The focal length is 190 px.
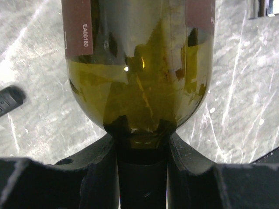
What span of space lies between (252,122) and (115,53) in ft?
0.949

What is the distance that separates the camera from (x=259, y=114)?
284 mm

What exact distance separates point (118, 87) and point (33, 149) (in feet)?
0.560

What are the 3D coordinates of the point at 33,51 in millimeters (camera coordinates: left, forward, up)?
(95, 174, 47)

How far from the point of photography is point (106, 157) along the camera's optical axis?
8.7cm

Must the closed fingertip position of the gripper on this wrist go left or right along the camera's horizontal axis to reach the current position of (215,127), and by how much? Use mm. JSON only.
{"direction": "right", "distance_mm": 104}

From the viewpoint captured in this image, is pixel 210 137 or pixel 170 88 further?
pixel 210 137

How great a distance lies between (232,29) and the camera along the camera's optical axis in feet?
0.736

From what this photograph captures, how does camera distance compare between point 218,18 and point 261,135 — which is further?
point 261,135

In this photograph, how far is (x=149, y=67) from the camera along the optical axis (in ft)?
0.229

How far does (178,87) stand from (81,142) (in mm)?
166

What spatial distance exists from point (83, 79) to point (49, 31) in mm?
124

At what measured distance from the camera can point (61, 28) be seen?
175 mm

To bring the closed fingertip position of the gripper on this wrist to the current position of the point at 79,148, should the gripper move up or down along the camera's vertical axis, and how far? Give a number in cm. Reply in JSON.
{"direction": "down", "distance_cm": 3.1}

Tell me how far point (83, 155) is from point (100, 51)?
0.150ft

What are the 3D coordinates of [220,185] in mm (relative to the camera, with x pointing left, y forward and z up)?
(-16, 36, -16)

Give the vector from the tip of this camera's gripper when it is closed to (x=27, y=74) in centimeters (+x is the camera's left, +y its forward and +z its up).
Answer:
(10.7, 2.9, 4.6)

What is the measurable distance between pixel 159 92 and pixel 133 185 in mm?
55

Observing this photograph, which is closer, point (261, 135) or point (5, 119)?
point (5, 119)

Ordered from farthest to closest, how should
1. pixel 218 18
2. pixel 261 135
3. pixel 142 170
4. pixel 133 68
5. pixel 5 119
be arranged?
pixel 261 135 → pixel 218 18 → pixel 5 119 → pixel 142 170 → pixel 133 68

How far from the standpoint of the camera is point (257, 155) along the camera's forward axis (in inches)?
12.32

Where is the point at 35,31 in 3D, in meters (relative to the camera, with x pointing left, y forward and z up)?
(0.091, 0.170, 0.063)

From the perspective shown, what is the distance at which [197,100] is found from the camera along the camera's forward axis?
8.9 cm

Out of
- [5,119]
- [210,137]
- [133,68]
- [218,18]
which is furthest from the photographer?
[210,137]

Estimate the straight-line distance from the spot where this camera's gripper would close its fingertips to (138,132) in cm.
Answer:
6.5

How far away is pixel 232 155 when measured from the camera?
293mm

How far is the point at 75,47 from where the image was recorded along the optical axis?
7.5 cm
